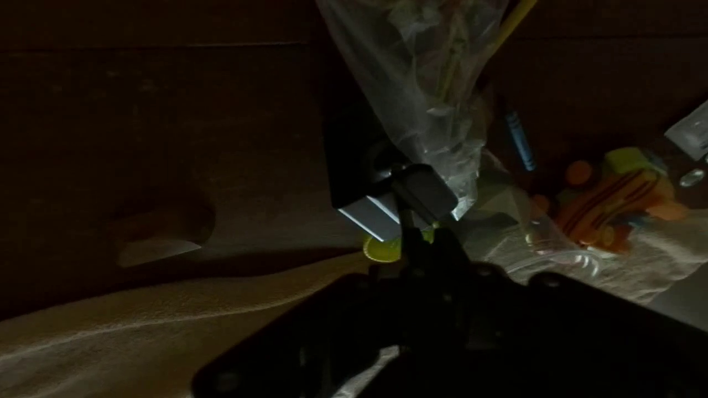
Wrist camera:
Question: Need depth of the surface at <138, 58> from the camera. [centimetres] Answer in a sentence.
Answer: Seen from the camera, the surface at <138, 58> lies at a depth of 19.2 centimetres.

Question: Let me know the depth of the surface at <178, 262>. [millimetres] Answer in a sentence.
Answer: The surface at <178, 262> is at a depth of 317 millimetres.

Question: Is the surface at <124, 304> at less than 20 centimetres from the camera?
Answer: no

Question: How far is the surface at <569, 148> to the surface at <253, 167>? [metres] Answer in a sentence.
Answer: The segment joining the surface at <569, 148> and the surface at <253, 167> has a length of 0.246 metres.

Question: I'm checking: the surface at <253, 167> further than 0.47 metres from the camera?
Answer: no

